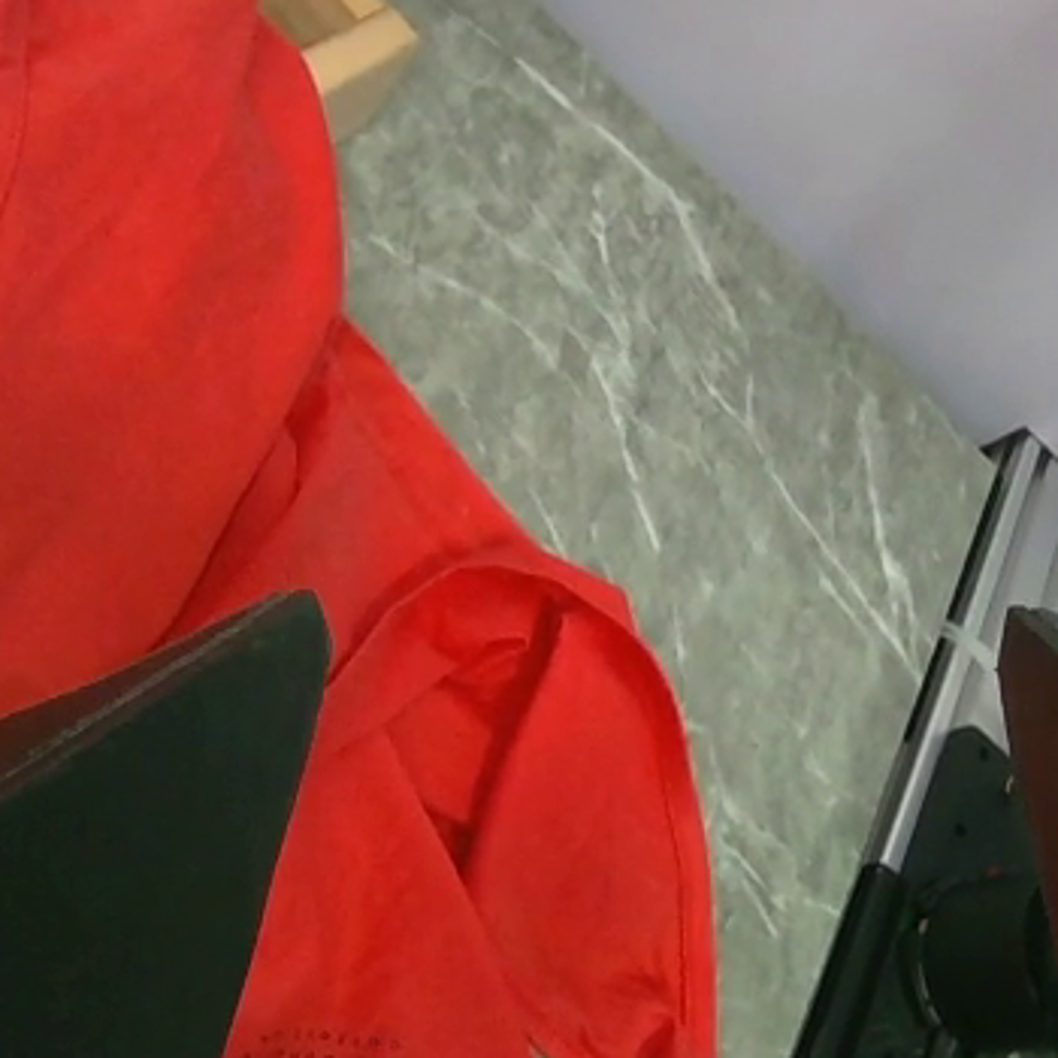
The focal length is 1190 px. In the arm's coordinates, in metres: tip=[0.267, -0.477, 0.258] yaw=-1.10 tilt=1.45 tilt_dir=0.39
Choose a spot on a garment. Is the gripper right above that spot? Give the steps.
Garment: pixel (68, 412)
Going straight down, the gripper lands at: (165, 919)
Gap right in the picture ≈ -0.065 m
Gap up in the picture ≈ 0.093 m
Picture right, in the arm's axes = (cos(yaw), sin(yaw)) = (cos(-1.10), sin(-1.10)) = (0.454, -0.891)
Picture up, in the arm's axes = (-sin(yaw), cos(yaw)) = (0.891, 0.454)
Move = gap right * picture right + gap up * picture up = -0.065 * (0.454, -0.891) + 0.093 * (0.891, 0.454) = (0.053, 0.100) m
Target = tip + move = (0.267, -0.477) + (0.053, 0.100) = (0.320, -0.377) m
Length of the move = sqrt(0.053^2 + 0.100^2) = 0.113 m
Lined up (within 0.02 m)? 0.113 >= 0.02, so no
